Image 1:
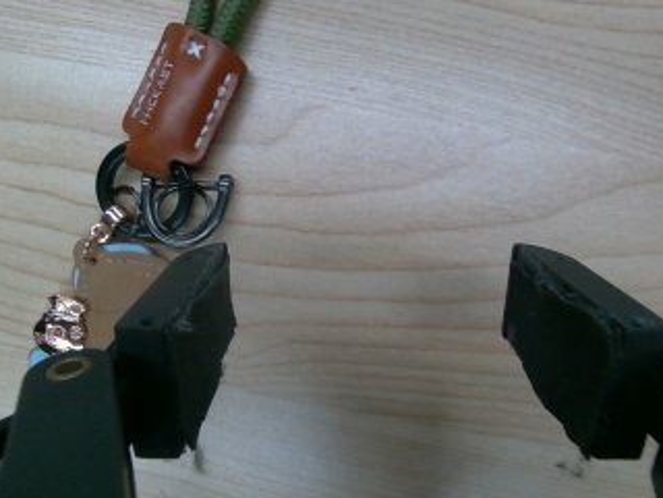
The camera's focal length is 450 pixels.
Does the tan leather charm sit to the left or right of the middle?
left
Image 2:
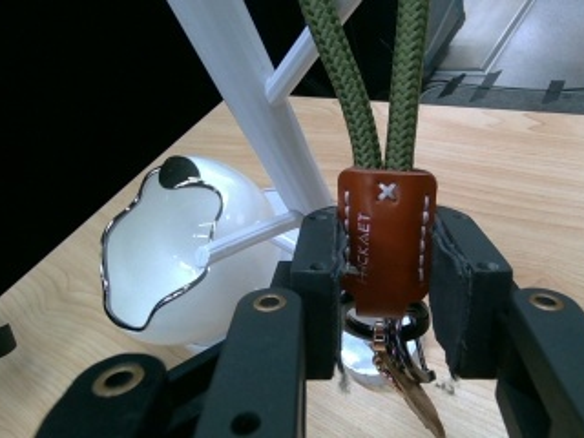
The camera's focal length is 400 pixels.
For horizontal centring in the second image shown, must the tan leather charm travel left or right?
left
